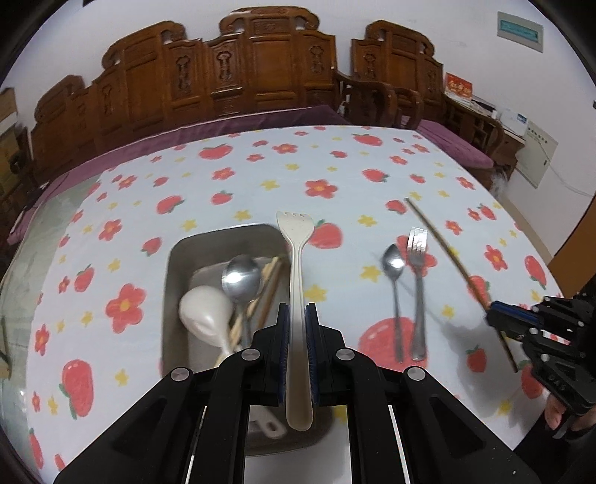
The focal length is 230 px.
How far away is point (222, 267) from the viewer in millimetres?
261

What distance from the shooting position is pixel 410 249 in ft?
0.926

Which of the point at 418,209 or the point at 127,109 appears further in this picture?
the point at 127,109

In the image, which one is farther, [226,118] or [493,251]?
[226,118]

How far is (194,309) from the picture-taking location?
19.6 cm

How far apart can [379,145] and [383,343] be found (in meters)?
0.487

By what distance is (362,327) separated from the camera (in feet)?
0.724

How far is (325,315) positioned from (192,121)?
3.908 feet

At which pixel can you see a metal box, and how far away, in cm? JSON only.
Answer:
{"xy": [175, 261], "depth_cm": 21.5}

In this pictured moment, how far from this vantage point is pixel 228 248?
24.9cm

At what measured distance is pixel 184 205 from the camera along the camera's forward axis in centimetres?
34.2

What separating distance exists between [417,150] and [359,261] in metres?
0.447

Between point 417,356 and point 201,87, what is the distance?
1.315 meters

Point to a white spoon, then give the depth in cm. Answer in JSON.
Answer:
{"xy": [205, 311], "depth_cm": 19.6}

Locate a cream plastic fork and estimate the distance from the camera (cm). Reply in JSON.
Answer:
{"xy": [297, 283], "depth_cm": 13.8}

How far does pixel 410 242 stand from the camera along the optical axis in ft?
0.937

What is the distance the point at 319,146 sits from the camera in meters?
0.479

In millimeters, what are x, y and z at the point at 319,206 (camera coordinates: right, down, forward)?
(32, -70, 339)

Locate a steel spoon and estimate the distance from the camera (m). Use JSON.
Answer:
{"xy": [241, 277], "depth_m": 0.222}

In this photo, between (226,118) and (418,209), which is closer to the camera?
(418,209)

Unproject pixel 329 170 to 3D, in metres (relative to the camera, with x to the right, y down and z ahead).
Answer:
(0.061, -0.156, 0.410)
